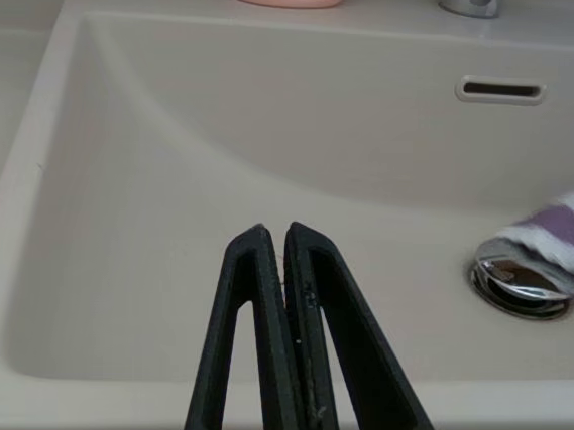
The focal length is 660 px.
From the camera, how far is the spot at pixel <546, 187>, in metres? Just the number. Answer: 0.510
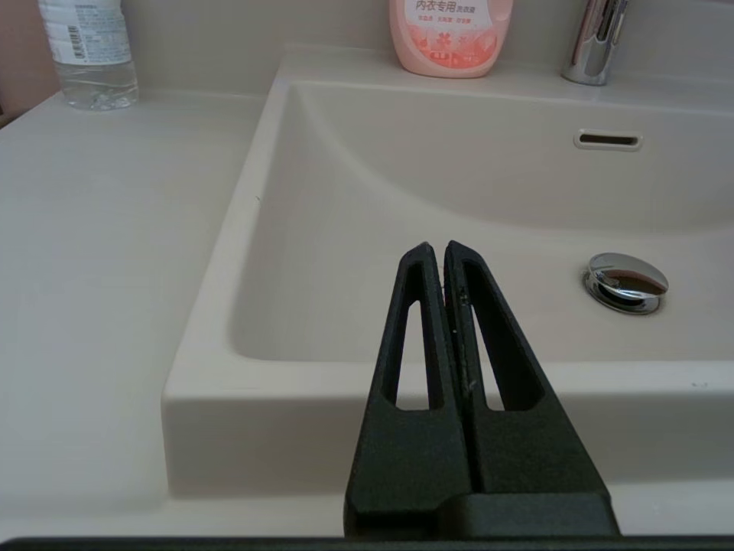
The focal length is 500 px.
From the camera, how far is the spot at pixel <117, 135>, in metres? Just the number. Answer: 0.431
